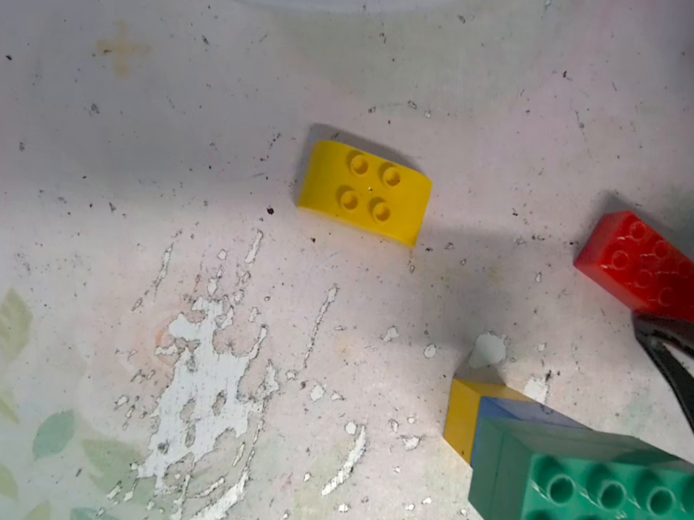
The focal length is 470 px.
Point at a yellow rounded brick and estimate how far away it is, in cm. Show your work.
Position in the image: (366, 194)
Edges: (306, 169), (425, 213)
Span in the image = sqrt((425 - 306)^2 + (213 - 169)^2) = 127 px
True span: about 6.1 cm
Depth = focal length * true span / span in the image = 470 * 6.1 / 127 = 22.6 cm
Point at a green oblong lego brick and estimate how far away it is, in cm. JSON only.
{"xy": [608, 499], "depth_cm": 14.1}
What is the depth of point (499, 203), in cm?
25.0
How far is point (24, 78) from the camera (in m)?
0.220
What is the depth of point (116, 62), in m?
0.224
